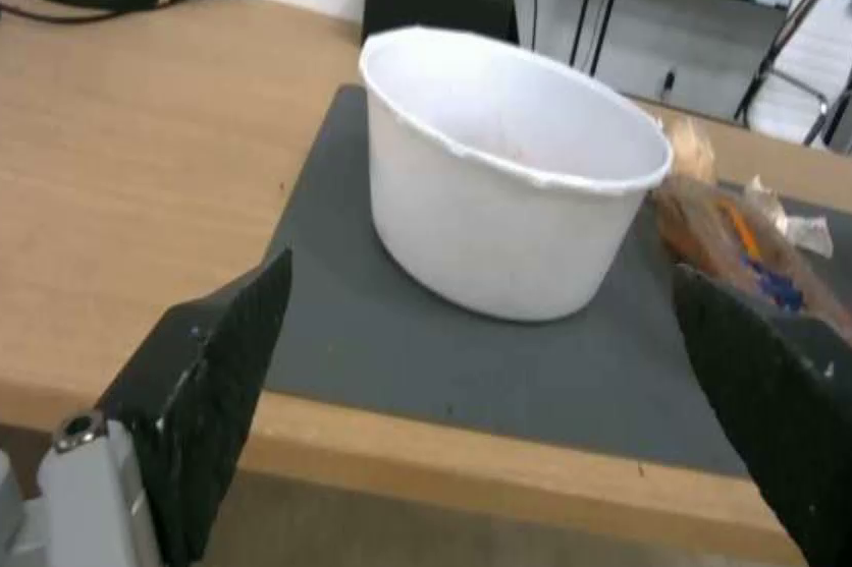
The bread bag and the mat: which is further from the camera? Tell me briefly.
The bread bag sits farther back.
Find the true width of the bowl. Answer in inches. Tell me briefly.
7.1 in, roughly.
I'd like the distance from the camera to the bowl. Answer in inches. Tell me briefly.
Estimated at 10.8 in.
